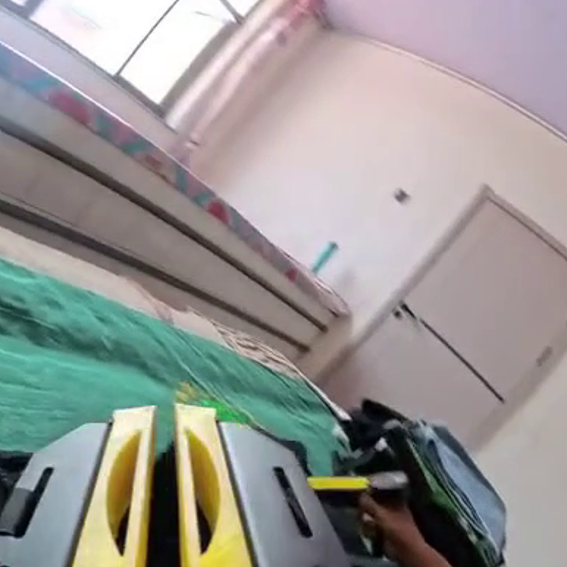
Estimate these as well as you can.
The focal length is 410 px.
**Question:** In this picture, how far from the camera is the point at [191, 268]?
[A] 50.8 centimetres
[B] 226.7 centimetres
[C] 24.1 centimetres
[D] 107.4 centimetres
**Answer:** B

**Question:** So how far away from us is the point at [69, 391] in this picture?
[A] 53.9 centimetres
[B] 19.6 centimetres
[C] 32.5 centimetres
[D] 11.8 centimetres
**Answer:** A

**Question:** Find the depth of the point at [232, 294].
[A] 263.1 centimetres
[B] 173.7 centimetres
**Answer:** A

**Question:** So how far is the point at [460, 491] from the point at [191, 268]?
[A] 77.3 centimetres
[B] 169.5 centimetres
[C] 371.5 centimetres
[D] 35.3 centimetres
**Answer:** B

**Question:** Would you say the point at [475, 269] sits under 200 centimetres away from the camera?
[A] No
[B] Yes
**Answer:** A

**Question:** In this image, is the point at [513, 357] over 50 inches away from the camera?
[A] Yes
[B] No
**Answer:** A

